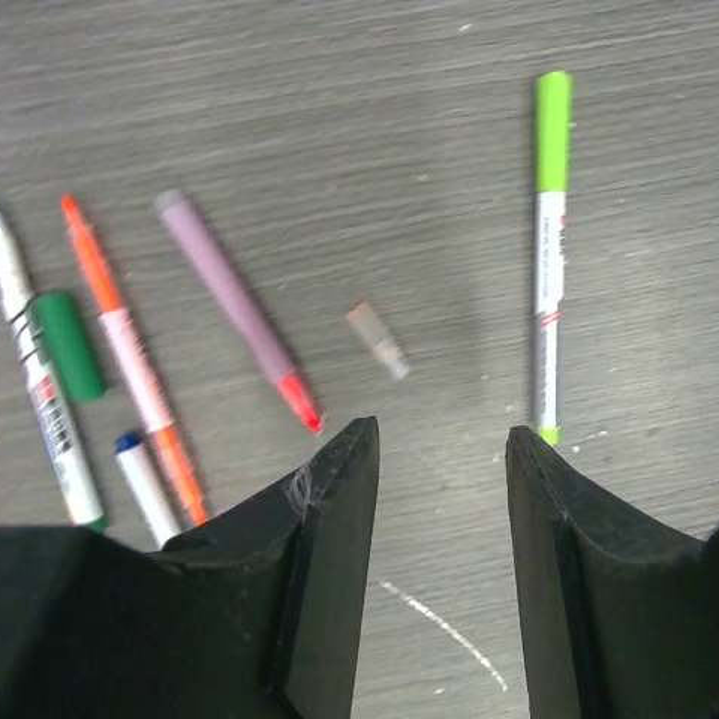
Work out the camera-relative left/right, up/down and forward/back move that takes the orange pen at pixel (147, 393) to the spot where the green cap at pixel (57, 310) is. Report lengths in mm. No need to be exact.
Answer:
left: 30 millimetres, up: 31 millimetres, back: 7 millimetres
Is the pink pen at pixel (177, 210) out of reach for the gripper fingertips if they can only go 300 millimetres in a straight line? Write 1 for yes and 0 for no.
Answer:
0
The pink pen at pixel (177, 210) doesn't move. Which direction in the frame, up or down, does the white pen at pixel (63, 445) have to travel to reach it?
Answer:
up
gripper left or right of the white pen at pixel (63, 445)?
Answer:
right
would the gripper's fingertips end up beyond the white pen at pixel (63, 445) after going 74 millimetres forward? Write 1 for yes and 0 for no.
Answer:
1
